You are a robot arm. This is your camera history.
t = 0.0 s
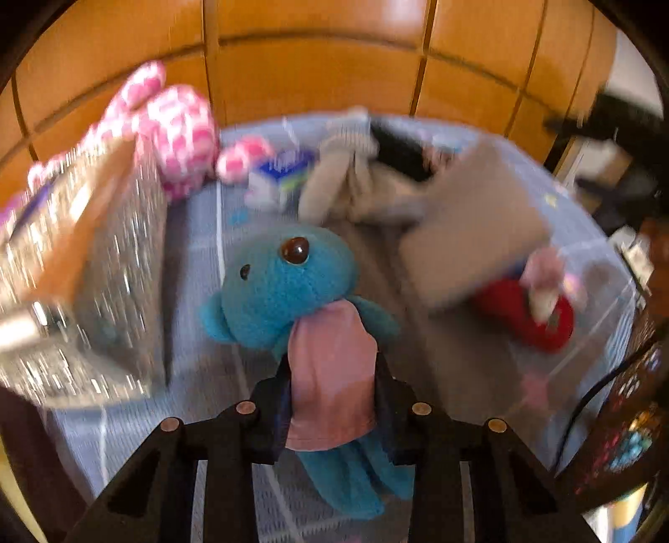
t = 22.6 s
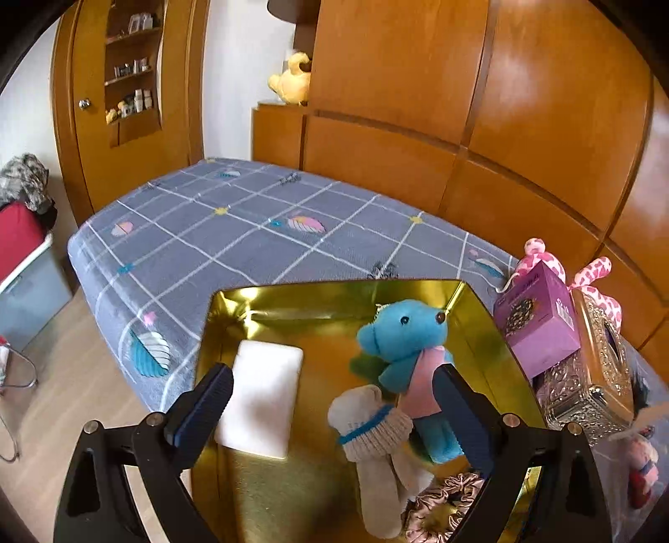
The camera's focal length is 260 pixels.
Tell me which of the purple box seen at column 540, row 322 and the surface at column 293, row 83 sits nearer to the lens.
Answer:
the purple box seen at column 540, row 322
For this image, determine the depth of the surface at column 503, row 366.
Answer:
211 millimeters
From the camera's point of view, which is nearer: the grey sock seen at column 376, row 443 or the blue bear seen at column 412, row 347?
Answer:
the grey sock
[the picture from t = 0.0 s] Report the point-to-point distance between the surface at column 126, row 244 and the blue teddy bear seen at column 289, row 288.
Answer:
79 millimeters
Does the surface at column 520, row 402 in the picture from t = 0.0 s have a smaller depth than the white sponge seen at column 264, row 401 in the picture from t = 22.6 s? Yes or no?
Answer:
yes
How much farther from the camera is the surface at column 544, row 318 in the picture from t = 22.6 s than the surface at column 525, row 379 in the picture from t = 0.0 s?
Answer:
57 millimeters
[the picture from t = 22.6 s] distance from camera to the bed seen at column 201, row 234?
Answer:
379 millimeters
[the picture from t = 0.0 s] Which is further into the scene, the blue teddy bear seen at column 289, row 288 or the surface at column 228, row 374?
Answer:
the surface at column 228, row 374
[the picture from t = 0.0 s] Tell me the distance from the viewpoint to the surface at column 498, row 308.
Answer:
147 millimeters
